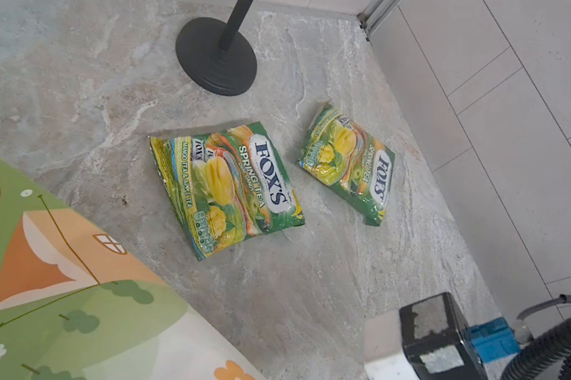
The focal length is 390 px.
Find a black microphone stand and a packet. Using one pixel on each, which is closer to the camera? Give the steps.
Black microphone stand: at (215, 51), depth ≈ 51.8 cm
Packet: at (222, 173), depth ≈ 44.1 cm
Depths: 44.1 < 51.8
Closer: packet
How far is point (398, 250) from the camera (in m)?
0.55
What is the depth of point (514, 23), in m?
0.60
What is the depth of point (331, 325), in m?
0.45
